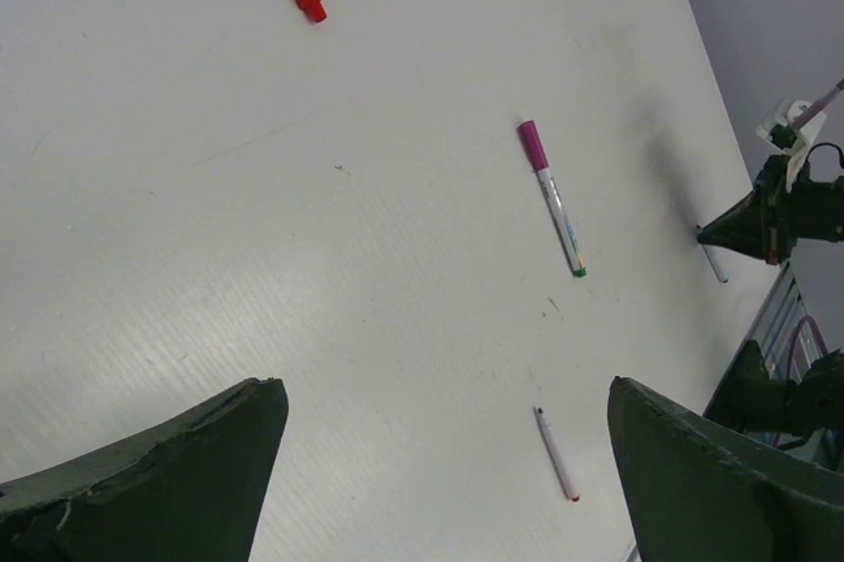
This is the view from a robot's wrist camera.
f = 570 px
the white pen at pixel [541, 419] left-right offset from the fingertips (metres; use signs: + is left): -0.076
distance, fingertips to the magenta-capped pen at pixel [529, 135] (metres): 0.368
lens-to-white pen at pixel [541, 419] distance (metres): 0.449
